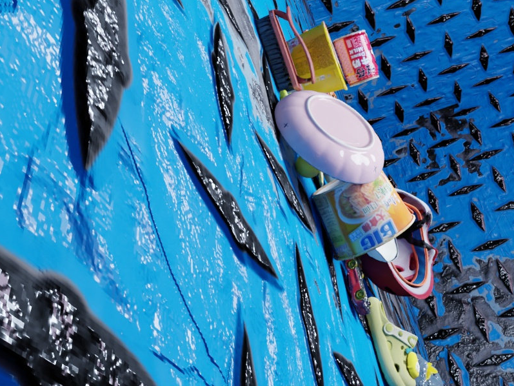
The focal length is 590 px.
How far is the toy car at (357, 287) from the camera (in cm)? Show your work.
Endpoints: (348, 260), (364, 315)
Physical size ≈ 9.8 cm
Apparent size = √((364 - 348)² + (315 - 260)²) = 57 px
Distance from the camera = focal length · physical size / apparent size = 590 · 9.8 / 57 = 101.4 cm
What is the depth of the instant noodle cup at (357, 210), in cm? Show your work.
Endpoints: (332, 246), (413, 214)
Physical size ≈ 14.3 cm
Apparent size = √((413 - 332)² + (246 - 214)²) = 87 px
Distance from the camera = focal length · physical size / apparent size = 590 · 14.3 / 87 = 97.0 cm
